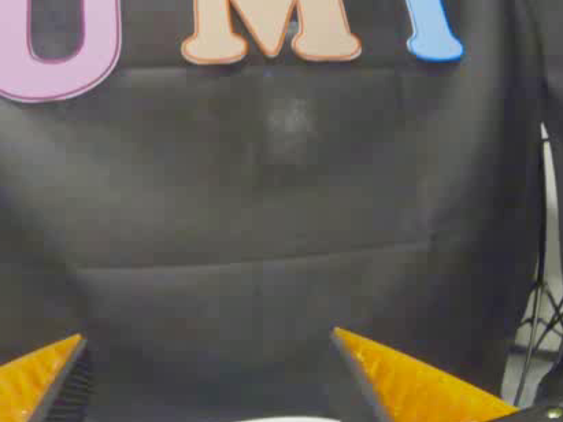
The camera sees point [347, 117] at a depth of 80.4 cm.
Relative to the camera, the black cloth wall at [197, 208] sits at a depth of 73.2 cm.
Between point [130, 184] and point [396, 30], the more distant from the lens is point [396, 30].
